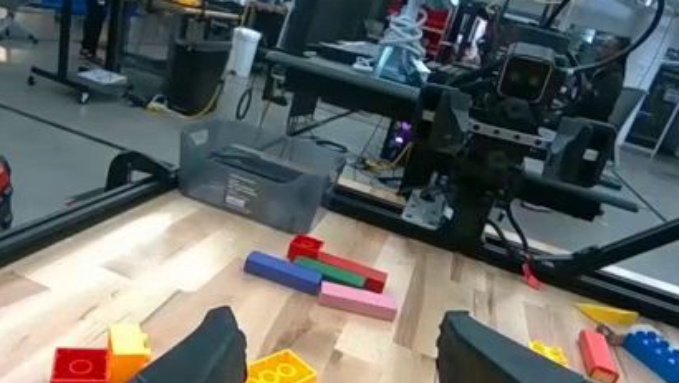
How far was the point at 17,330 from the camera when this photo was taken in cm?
35.0

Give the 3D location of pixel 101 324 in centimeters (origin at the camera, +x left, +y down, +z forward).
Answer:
(17.9, 9.9, 38.2)

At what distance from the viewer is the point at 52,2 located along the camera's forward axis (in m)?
4.799

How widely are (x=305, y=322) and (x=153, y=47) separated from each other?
4.851 metres

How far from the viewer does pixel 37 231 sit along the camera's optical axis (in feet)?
1.474

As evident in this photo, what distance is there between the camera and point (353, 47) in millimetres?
1331

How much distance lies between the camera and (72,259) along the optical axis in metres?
0.455

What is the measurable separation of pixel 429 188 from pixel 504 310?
0.316m

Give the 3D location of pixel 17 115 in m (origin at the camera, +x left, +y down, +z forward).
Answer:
(2.092, -0.499, 3.355)

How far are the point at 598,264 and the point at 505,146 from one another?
0.250 metres

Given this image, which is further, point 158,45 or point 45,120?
point 158,45

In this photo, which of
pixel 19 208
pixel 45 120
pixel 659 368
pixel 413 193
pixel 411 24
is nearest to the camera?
pixel 659 368

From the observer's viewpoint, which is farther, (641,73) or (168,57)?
(641,73)

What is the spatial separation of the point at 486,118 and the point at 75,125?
349.8 cm

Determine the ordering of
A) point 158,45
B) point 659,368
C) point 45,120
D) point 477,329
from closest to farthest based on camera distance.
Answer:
point 477,329, point 659,368, point 45,120, point 158,45

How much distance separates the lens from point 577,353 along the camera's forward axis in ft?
1.792

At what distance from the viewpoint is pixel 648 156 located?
4.968 m

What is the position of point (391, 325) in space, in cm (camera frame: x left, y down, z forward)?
(-4.8, 12.6, 50.2)

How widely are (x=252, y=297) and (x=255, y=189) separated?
0.613 feet

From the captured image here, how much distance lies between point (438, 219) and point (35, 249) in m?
0.507

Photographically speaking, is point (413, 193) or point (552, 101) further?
point (413, 193)

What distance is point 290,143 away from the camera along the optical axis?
774mm

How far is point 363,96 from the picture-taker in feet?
3.726
